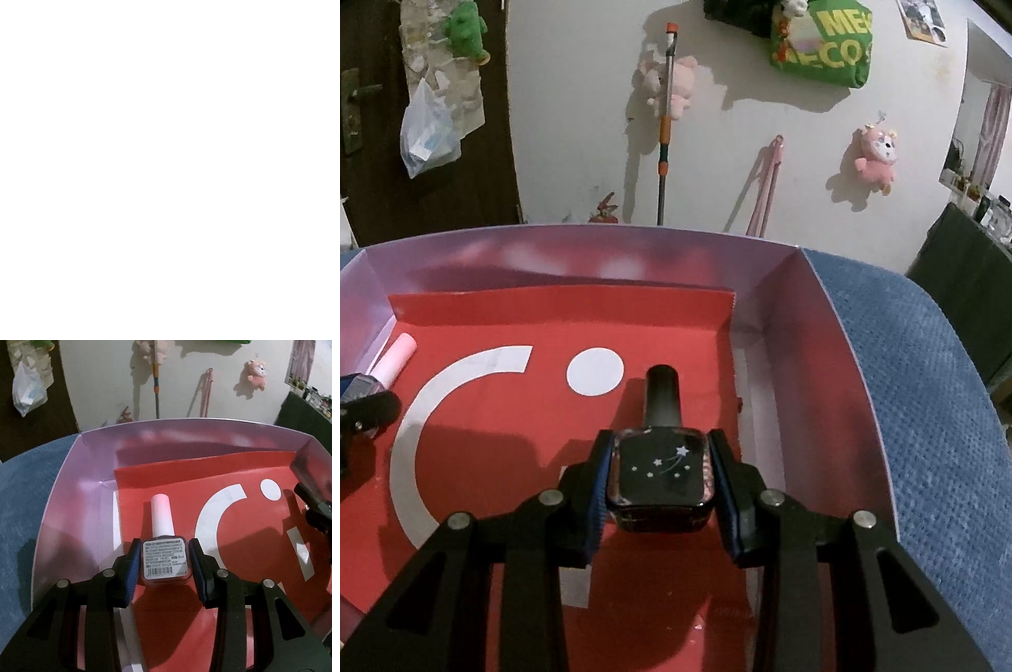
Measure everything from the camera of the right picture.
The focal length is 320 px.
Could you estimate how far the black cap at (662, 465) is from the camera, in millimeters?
97
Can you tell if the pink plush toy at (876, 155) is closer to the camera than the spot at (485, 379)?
No.
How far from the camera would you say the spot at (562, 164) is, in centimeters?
111.3
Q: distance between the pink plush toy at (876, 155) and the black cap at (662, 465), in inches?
46.0
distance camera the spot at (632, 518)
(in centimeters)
9.0
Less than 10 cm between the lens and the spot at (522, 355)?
No.
